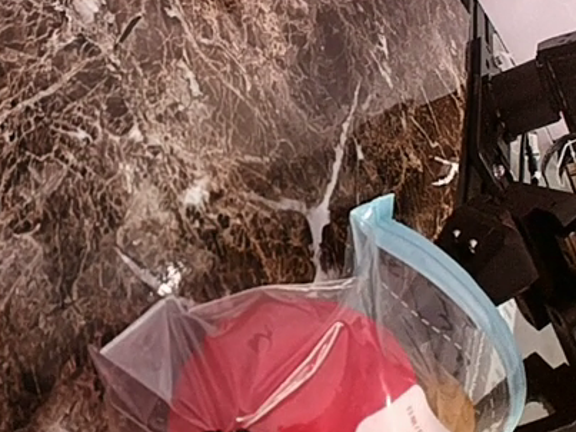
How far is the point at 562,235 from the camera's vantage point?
0.17 meters

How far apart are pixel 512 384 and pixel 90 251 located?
0.439 ft

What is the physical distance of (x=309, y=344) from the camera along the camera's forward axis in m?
0.12

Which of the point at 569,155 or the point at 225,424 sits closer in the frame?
the point at 225,424

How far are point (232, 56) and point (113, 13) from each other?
58mm

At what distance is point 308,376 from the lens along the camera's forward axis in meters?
0.11

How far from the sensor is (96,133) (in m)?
0.15

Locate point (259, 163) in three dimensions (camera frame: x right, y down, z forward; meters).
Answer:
(-0.012, -0.021, 0.201)

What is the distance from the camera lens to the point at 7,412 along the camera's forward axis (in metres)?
0.11

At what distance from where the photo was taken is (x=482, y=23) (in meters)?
0.55

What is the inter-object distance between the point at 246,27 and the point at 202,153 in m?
0.07

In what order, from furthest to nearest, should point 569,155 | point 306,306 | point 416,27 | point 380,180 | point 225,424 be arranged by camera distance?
1. point 569,155
2. point 416,27
3. point 380,180
4. point 306,306
5. point 225,424

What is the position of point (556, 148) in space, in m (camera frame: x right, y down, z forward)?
(0.408, -0.095, 0.661)

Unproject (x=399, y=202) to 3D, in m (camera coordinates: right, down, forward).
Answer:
(0.064, -0.007, 0.279)

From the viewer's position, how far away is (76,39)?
0.15 metres

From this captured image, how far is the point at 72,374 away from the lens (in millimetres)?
126

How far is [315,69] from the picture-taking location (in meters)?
0.25

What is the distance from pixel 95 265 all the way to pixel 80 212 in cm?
1.7

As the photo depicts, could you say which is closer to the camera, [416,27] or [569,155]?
[416,27]

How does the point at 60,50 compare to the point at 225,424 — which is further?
the point at 60,50

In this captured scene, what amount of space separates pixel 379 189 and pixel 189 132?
0.12 m

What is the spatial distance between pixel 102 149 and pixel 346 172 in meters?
0.13

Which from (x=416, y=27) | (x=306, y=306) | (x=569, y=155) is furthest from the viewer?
(x=569, y=155)
